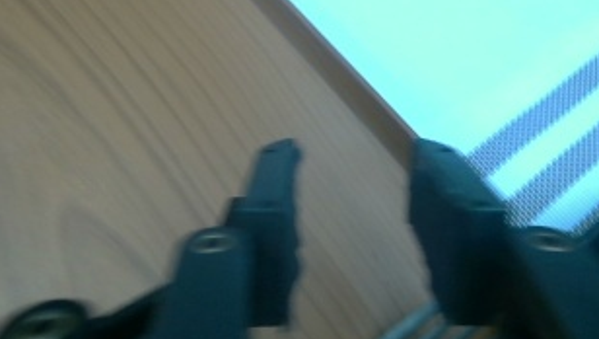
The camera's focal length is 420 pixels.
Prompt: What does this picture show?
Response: A blurry close-up shows the two dark jaws of a gripper over a brown wood-grain surface, with a bright pale blue area and grey stripes at the upper right.

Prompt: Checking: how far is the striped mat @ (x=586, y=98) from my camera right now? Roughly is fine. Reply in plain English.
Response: 18 cm or so.

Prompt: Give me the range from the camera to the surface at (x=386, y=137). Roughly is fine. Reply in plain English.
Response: Roughly 17 cm from the viewpoint.

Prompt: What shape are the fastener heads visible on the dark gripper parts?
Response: Round

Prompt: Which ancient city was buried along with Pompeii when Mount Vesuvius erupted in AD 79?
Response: Herculaneum was buried along with Pompeii.

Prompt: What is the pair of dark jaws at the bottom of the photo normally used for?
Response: Gripping and picking things up

